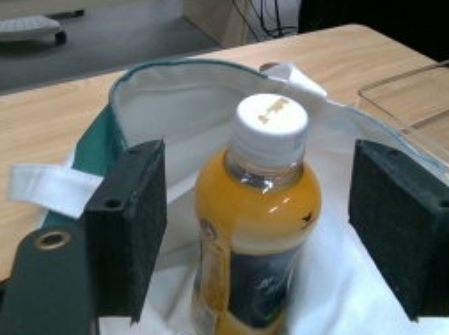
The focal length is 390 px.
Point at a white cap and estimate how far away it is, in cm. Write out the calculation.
Pixel: (270, 128)
Edges: (234, 126), (304, 135)
Size in pixels = √((304 - 234)² + (135 - 126)²) = 71 px
Physical size ≈ 2.8 cm
Depth = focal length × physical size / size in pixels = 390 × 2.8 / 71 = 15.4 cm
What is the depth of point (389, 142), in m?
0.233
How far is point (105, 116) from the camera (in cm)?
21.6
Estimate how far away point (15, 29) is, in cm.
166.2
